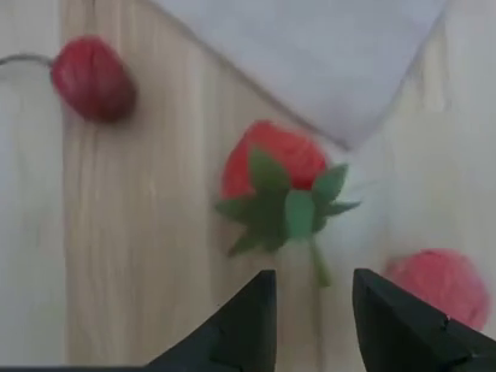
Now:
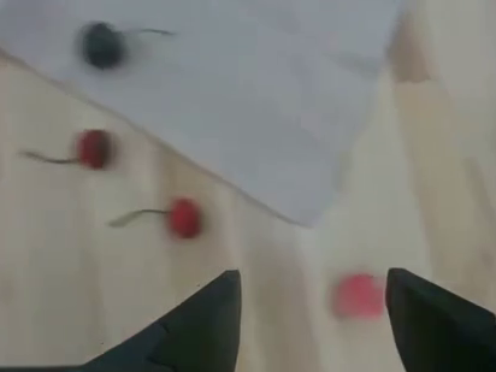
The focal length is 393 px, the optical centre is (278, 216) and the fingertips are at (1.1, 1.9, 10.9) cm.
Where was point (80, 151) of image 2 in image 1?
out of view
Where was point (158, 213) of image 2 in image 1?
[44, 65]
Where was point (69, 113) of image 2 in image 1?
out of view
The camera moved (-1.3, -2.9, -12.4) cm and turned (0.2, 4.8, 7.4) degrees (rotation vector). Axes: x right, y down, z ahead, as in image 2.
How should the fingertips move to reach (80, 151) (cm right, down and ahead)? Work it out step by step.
Same point in image 1: out of view, so can't triangulate
Depth ≈ 22.4 cm
Right of the camera = (x - centre x) · depth / focal length = (80 - 278) · 22.4 / 393 = -11.3 cm
Down from the camera = (y - centre y) · depth / focal length = (151 - 216) · 22.4 / 393 = -3.7 cm
Offset = (right, down, depth) - fingertips = (-11.3, -3.7, 22.4) - (1.1, 1.9, 10.9) = (-12.4, -5.6, 11.5) cm
If I closed now, would that point be between the fingertips? no
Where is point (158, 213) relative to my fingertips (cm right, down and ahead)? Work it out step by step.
Same point in image 1: (44, 65)
Lens distortion: small
With the camera's turn undone = (44, 65) rotated by (-0.2, -4.8, -7.4) degrees = (-22, 93)
Parallax in x = -22 - 158 = -180 px
Pixels from centre = -22 - 278 = -300 px
Depth = (focal length · move right - pixels from centre · move ahead) / parallax = (393 · (-1.3) - (-300) · (-12.4)) / (-180) = (-510.9 - 3720) / (-180) = -4230.9 / (-180) = 23.5 cm
Right of the camera = (x - centre x) · depth / focal length = (158 - 278) · 23.5 / 393 = -7.2 cm
Down from the camera = (y - centre y) · depth / focal length = (213 - 216) · 23.5 / 393 = -0.2 cm
Offset = (right, down, depth) - fingertips = (-7.2, -0.2, 23.5) - (1.1, 1.9, 10.9) = (-8.3, -2.1, 12.6) cm
If I closed now, would that point be between the fingertips? no
